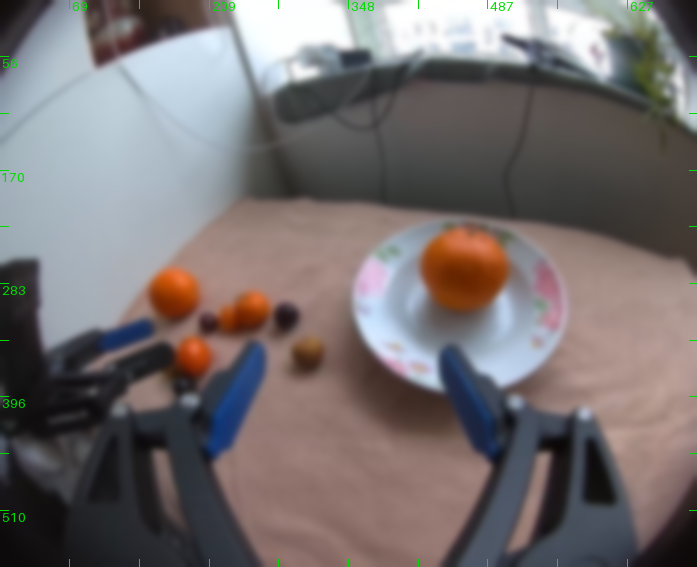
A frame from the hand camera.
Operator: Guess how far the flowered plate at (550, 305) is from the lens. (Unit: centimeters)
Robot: ~17.0 centimetres
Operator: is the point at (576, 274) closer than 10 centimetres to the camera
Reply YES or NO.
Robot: NO
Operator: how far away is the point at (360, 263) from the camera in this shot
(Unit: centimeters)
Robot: ~29.5 centimetres
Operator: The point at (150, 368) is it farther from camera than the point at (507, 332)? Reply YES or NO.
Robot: NO
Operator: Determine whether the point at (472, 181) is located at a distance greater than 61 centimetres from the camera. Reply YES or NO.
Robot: NO
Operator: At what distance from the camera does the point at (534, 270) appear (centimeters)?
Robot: ~20.0 centimetres
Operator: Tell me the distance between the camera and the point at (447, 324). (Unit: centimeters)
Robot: ~21.1 centimetres
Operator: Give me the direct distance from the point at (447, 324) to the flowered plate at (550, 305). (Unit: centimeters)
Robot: ~9.0 centimetres
